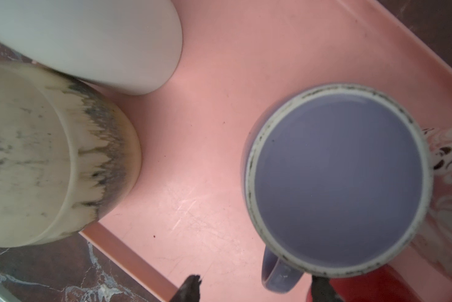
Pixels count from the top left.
Input: Is the lavender mug more than 100 millimetres in width?
A. Yes
B. No
Output: B
Input: In the photo, compared with the lavender mug, is the pink tray seen at (277, 36) down or up?
A. down
B. up
Output: B
Input: With the lavender mug as the destination, does the pink tray seen at (277, 36) travel closer to the camera or farther from the camera?
A. closer
B. farther
Output: A
